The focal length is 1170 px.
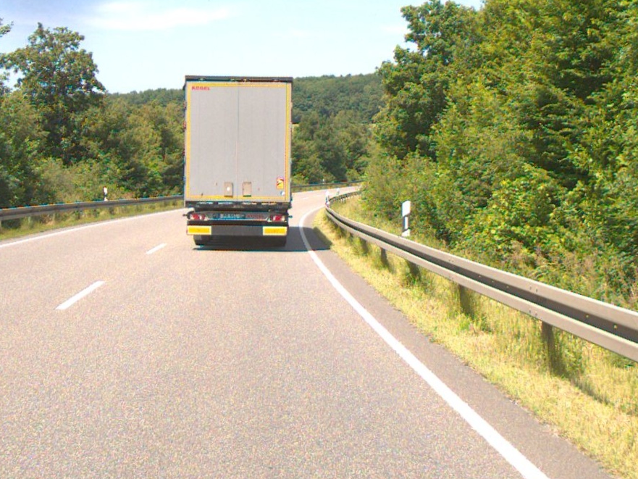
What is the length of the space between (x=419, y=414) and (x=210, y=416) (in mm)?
1451

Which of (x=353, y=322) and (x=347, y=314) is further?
(x=347, y=314)

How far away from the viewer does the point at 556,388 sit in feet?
29.5

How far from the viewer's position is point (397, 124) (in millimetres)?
59505

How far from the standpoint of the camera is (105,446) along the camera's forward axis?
6907 millimetres

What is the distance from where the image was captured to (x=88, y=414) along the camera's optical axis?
7878 millimetres

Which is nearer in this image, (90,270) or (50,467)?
(50,467)

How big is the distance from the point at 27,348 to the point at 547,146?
14.2 metres

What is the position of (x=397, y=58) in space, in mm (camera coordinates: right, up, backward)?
(3982, 8750, -59311)

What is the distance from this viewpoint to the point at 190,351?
10838mm

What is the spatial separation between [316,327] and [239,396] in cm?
446

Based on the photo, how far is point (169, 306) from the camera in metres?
15.0

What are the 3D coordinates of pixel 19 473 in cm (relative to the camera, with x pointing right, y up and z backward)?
(-160, -120, -624)

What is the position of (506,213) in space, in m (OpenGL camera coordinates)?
(3.50, 0.47, -22.21)

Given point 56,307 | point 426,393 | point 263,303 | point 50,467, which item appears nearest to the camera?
point 50,467

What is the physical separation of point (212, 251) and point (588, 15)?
10290 millimetres

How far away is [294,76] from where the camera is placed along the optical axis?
26.6m

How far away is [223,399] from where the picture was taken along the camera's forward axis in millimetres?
8555

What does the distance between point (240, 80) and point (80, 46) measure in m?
49.6

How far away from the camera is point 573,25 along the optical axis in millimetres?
21915

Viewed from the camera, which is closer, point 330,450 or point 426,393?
point 330,450

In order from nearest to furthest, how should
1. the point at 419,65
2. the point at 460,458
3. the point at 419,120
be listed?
the point at 460,458
the point at 419,65
the point at 419,120

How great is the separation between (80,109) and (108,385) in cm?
7076
